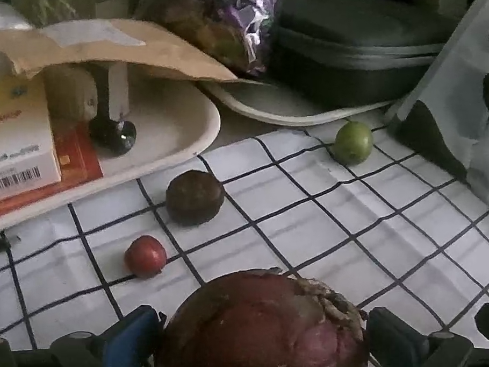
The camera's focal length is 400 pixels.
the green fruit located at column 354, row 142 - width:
2.9 cm.
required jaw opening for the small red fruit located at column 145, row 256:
2.1 cm.
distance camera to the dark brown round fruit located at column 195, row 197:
22.6 cm.
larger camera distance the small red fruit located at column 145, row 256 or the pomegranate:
The small red fruit.
